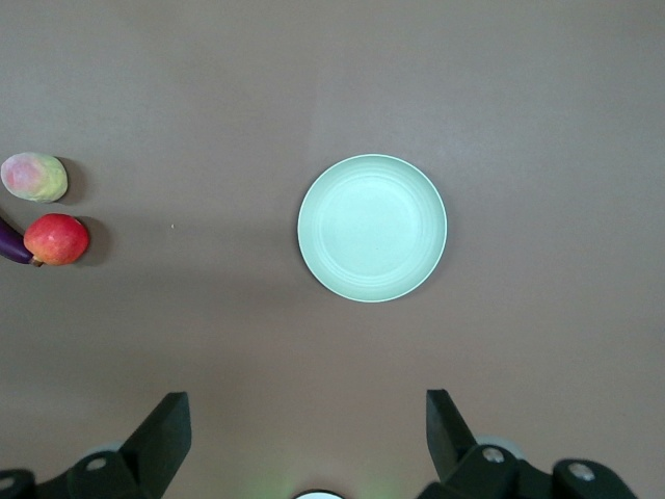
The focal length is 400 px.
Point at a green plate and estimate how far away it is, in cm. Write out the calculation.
Pixel: (372, 224)
Edge pixels: (298, 228), (446, 228)
Size in the image = 446 − 298 = 148 px
Actual size ≈ 22.2 cm
Depth = focal length × actual size ÷ size in the image = 400 × 22.2 ÷ 148 = 60.0 cm
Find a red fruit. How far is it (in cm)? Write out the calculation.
Pixel: (56, 238)
Edge pixels: (37, 259), (76, 219)
Size in the image = √((76 − 37)² + (259 − 219)²) = 56 px
Actual size ≈ 7.8 cm
Depth = focal length × actual size ÷ size in the image = 400 × 7.8 ÷ 56 = 55.7 cm
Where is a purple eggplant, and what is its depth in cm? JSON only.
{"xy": [12, 248], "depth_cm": 62.7}
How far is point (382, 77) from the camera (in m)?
0.58
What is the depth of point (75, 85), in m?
0.60
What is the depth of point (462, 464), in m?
0.10
